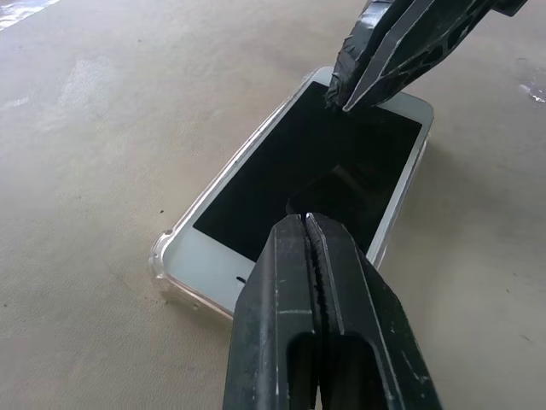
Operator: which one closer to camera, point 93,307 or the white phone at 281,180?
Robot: point 93,307
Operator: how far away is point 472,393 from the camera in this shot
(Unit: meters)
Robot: 0.094
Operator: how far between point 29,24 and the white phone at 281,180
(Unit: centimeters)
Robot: 14.9
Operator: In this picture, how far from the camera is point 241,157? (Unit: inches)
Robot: 5.1
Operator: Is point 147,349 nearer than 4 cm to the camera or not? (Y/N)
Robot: N
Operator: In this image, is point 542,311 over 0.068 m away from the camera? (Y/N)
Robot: Y
